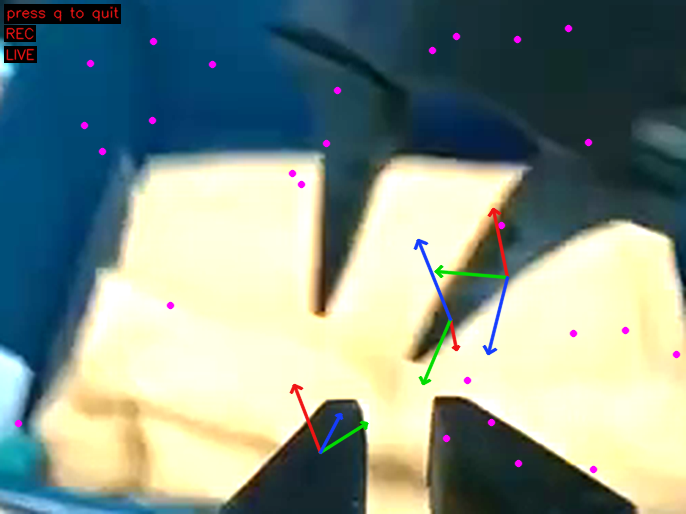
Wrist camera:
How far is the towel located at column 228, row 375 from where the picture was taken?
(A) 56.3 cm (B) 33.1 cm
B

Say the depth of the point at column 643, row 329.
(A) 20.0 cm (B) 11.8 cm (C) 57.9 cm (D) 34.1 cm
D

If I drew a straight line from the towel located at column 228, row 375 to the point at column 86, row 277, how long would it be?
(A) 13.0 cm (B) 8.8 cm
B

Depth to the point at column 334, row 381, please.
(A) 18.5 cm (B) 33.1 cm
B

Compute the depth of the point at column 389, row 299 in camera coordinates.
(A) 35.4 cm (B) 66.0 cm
A

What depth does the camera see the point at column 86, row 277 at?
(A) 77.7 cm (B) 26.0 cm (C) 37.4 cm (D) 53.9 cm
C

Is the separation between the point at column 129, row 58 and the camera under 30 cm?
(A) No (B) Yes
A

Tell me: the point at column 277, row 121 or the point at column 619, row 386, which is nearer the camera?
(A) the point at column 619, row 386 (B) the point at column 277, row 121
A

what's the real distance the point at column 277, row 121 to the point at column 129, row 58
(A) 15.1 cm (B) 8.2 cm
B

